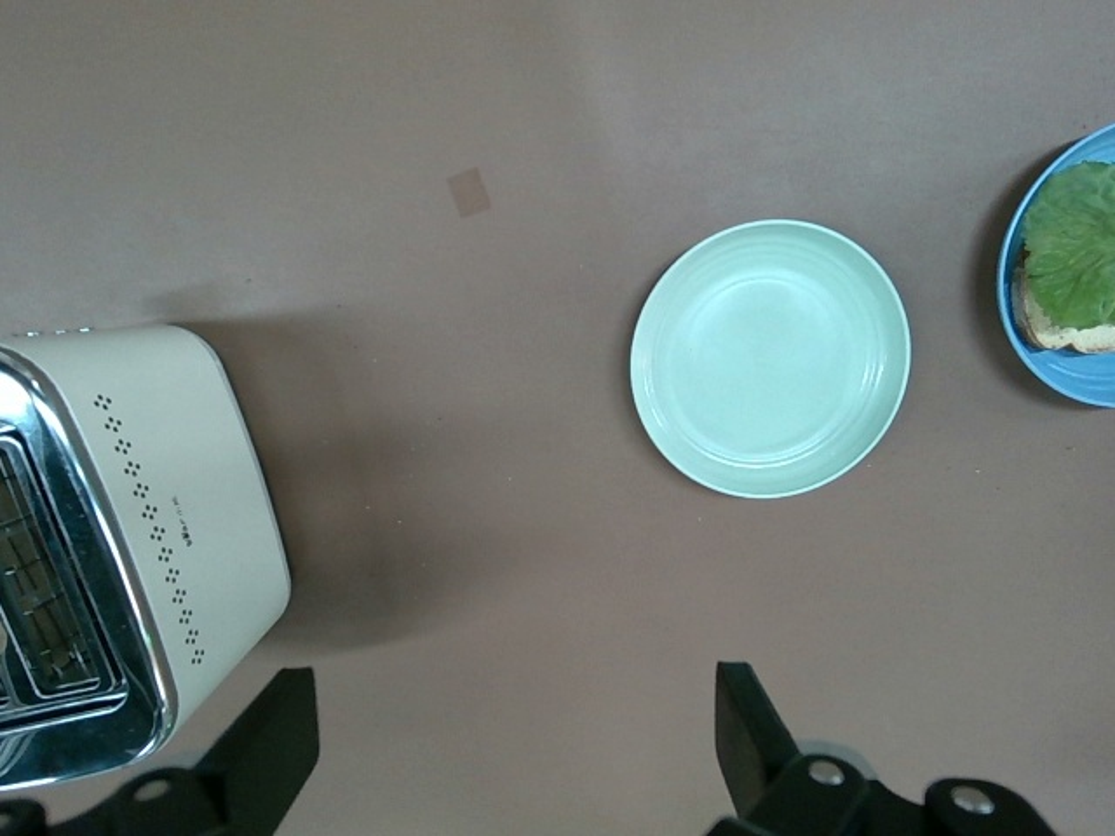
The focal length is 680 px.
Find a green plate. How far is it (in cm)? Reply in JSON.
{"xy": [770, 357], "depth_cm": 49.7}
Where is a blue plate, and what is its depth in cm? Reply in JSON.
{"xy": [1046, 373], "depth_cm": 48.4}
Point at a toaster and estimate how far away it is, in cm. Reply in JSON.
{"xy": [166, 505], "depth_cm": 39.4}
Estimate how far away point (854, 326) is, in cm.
48.9
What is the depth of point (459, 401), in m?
0.514
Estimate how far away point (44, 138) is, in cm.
48.0
